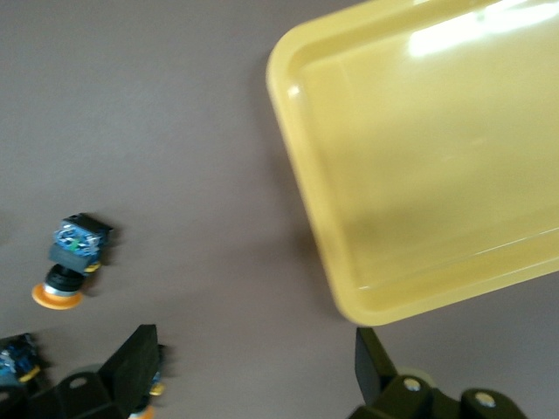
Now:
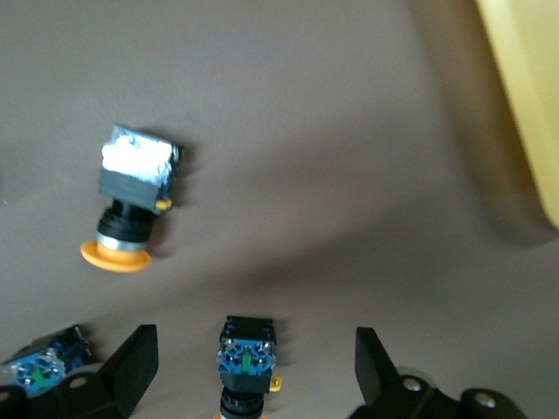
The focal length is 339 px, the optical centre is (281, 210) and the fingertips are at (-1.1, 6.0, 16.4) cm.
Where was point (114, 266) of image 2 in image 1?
[53, 306]
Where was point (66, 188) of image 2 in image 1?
[29, 244]
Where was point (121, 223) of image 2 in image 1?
[61, 279]
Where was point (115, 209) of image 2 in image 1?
[58, 270]
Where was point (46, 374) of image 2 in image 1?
[0, 366]
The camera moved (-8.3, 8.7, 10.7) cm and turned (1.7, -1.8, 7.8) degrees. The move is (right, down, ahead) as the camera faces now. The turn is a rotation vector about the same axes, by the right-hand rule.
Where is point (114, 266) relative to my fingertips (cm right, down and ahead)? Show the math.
Match in image 1: (53, 306)
Lens distortion: small
Without the rotation = (53, 306) rotated by (-1.7, 1.8, -7.8) degrees = (81, 344)
Shift in y = 344 − 266 = 78 px
Pixels from centre = 344 − 210 = 134 px
Depth = (focal length × move down − pixels from centre × move ahead) / shift = (339 × 8.7 − 134 × 10.7) / 78 = (2949.3 − 1433.8) / 78 = 1515.5 / 78 = 19.4 cm
Right of the camera = (x − centre x) × depth / focal length = (114 − 281) × 19.4 / 339 = -9.6 cm
Down from the camera = (y − centre y) × depth / focal length = (266 − 210) × 19.4 / 339 = 3.2 cm
From the fingertips = (right, down, depth) − fingertips = (-9.6, 3.2, 19.4) − (-1.1, 6.0, 16.4) = (-8.5, -2.8, 3.0) cm
Would closing now pinch that exact spot? no
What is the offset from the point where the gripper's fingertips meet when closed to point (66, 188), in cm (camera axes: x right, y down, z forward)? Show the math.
Match in image 1: (29, 244)
Lens distortion: small
Without the rotation = (29, 244) rotated by (-1.7, 1.8, -7.8) degrees = (51, 286)
Shift in y = 286 − 188 = 98 px
Pixels from centre = 286 − 210 = 76 px
Depth = (focal length × move down − pixels from centre × move ahead) / shift = (339 × 8.7 − 76 × 10.7) / 98 = (2949.3 − 813.2) / 98 = 2136.1 / 98 = 21.8 cm
Right of the camera ≈ -14.0 cm
Down from the camera ≈ -1.5 cm
From the fingertips = (right, down, depth) − fingertips = (-14.0, -1.5, 21.8) − (-1.1, 6.0, 16.4) = (-12.9, -7.5, 5.4) cm
Would closing now pinch that exact spot? no
